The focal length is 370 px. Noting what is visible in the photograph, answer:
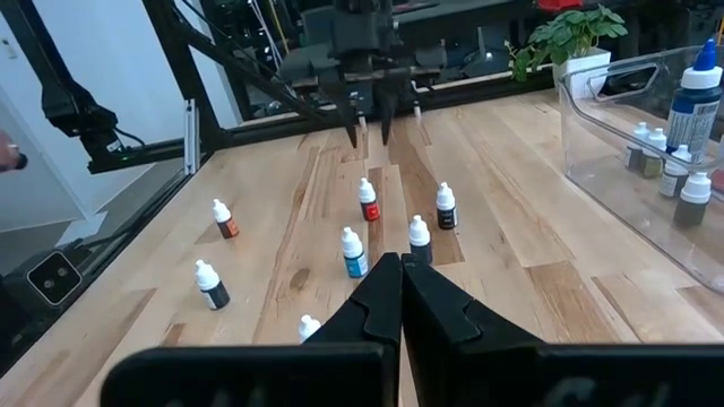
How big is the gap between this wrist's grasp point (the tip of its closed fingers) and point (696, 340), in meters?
0.24

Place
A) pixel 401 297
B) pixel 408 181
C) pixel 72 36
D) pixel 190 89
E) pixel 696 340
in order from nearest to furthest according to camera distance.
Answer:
pixel 401 297
pixel 696 340
pixel 408 181
pixel 190 89
pixel 72 36

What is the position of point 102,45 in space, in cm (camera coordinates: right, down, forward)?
(-168.4, -103.4, 238.2)

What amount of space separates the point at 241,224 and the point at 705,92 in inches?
19.94

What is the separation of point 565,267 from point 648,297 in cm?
5.7

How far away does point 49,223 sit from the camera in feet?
8.06

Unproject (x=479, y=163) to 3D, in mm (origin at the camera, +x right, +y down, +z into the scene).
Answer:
(154, -54, 486)

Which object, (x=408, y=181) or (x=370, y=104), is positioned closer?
(x=408, y=181)

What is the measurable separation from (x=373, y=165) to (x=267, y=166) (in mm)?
195

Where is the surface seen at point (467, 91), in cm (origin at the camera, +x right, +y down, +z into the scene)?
(20.7, -22.2, 71.9)

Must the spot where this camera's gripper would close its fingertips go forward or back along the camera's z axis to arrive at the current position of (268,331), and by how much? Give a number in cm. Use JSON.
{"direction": "forward", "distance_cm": 19.3}

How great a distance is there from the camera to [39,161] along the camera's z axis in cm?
222.3

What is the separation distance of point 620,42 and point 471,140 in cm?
33.5

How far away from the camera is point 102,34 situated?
2383 millimetres

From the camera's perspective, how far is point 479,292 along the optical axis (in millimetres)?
295

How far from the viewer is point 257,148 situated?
72.3 cm

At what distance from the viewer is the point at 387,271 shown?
0.297 ft

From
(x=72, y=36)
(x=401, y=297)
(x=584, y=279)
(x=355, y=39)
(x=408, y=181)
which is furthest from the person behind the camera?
(x=72, y=36)

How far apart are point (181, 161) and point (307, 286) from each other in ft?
1.69

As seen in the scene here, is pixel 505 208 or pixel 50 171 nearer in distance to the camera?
pixel 505 208

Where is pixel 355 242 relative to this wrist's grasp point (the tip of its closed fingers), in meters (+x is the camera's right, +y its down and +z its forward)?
(-0.016, 0.014, 0.216)

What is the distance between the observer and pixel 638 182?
0.32m

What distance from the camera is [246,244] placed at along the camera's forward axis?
1.394 feet

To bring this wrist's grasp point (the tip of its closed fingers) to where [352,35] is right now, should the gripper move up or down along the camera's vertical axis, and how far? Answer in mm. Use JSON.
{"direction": "up", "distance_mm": 186}

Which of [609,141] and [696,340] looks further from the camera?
[609,141]

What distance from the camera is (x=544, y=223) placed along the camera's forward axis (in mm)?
352

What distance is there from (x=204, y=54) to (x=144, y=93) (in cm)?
239.3
